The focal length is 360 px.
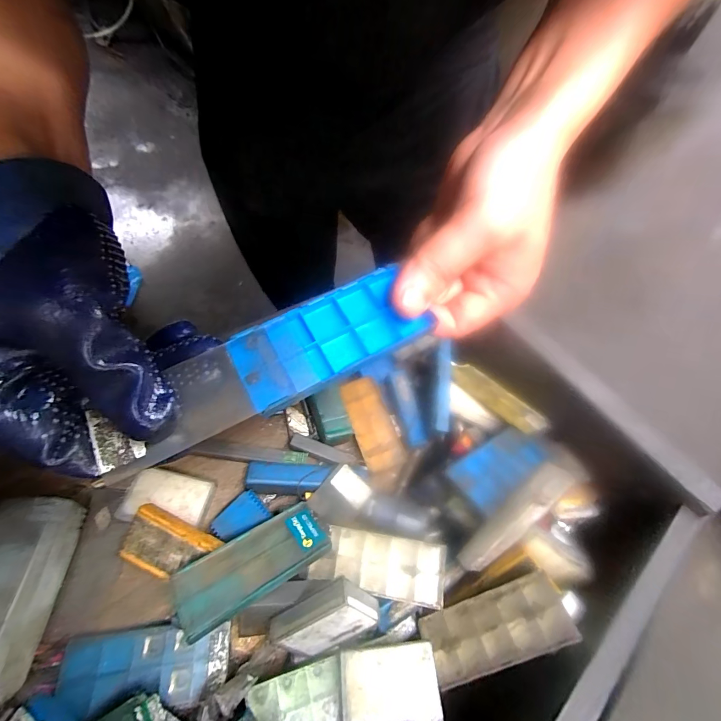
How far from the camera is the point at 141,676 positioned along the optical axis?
8.87 inches

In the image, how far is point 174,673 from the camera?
0.230m

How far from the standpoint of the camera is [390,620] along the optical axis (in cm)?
25.5

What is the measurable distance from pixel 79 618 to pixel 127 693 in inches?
2.27

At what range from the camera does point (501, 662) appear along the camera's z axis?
0.230 metres

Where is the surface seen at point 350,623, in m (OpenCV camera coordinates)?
(-0.006, 0.162, 0.224)

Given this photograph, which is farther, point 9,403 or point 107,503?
point 107,503

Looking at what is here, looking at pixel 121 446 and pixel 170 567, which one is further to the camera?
pixel 170 567

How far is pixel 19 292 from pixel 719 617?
4.284ft

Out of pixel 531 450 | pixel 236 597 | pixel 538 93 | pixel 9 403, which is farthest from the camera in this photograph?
pixel 531 450

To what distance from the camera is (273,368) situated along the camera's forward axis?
0.591 feet

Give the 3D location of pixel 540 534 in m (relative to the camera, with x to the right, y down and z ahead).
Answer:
(0.133, 0.129, 0.269)

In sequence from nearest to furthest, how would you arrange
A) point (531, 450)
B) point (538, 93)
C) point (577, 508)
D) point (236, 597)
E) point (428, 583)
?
point (538, 93), point (236, 597), point (428, 583), point (577, 508), point (531, 450)

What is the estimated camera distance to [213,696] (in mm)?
222

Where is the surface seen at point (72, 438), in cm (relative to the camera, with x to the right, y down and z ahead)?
(-12.4, 3.4, 15.6)

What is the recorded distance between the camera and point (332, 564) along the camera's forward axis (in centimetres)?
26.7

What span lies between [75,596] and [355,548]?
0.628 ft

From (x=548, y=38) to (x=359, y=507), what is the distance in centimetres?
33.1

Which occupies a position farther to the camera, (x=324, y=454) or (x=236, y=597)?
(x=324, y=454)

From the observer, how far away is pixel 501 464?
0.955 ft

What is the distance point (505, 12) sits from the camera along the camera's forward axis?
0.373m

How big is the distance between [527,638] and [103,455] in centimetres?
26.6

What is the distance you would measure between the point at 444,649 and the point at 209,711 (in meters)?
0.151
